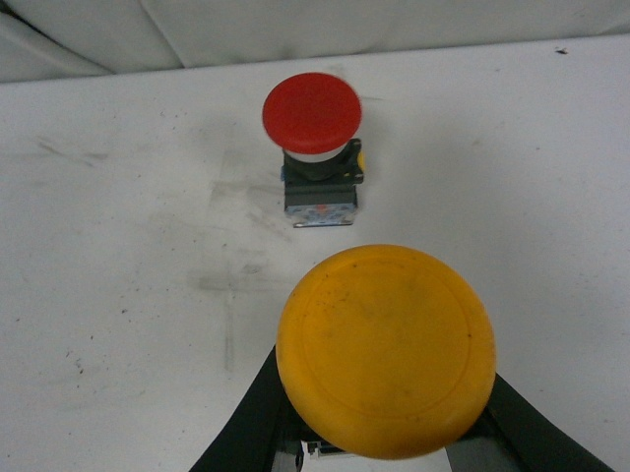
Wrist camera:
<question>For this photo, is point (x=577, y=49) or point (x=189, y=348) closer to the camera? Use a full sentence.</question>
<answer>Comparing point (x=577, y=49) with point (x=189, y=348), the nearer to the camera is point (x=189, y=348).</answer>
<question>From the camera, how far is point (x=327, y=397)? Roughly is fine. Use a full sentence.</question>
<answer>The range from the camera to point (x=327, y=397) is 6 cm.</answer>
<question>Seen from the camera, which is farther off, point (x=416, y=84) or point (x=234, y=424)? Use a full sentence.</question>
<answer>Looking at point (x=416, y=84) and point (x=234, y=424), the one further back is point (x=416, y=84).</answer>
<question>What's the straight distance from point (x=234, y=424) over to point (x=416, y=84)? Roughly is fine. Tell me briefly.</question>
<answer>Straight-line distance, point (x=234, y=424) to point (x=416, y=84): 24 cm.</answer>
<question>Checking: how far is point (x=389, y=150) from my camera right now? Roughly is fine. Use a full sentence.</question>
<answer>The camera is separated from point (x=389, y=150) by 23 cm.</answer>
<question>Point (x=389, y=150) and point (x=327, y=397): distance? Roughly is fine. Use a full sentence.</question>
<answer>The straight-line distance between point (x=389, y=150) and point (x=327, y=397) is 19 cm.</answer>
